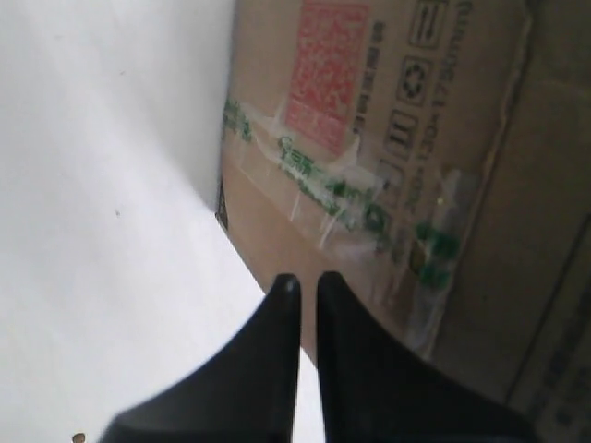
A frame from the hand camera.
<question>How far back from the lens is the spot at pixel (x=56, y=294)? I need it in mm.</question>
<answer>238mm</answer>
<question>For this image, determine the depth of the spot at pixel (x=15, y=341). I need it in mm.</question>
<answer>238mm</answer>
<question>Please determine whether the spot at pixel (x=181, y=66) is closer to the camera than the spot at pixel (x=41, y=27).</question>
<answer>no</answer>
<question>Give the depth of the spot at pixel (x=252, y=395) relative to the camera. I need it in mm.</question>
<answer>61mm</answer>
